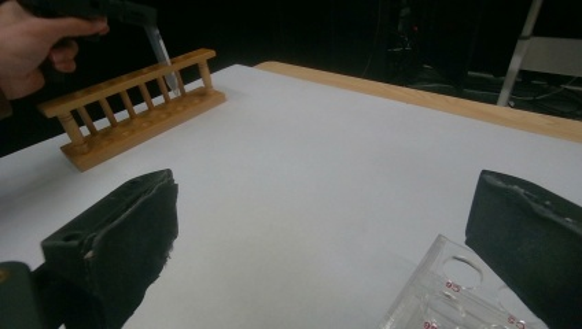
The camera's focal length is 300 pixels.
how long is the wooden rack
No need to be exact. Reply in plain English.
The estimate for the length of the wooden rack is 0.21m.
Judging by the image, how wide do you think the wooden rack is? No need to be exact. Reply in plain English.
Measured across, the wooden rack comes to 0.09m.
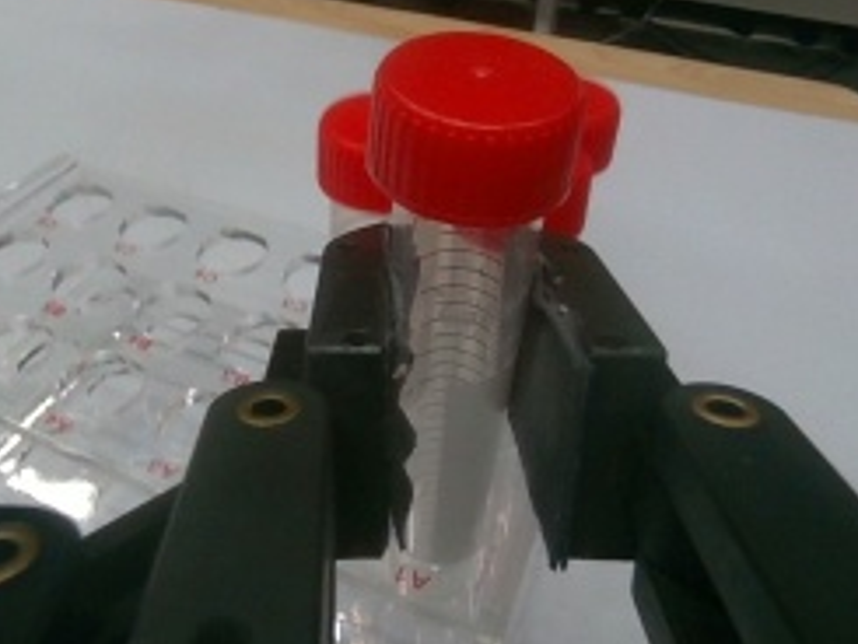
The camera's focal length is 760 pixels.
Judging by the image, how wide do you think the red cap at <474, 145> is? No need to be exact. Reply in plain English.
Measured across, the red cap at <474, 145> comes to 0.02m.
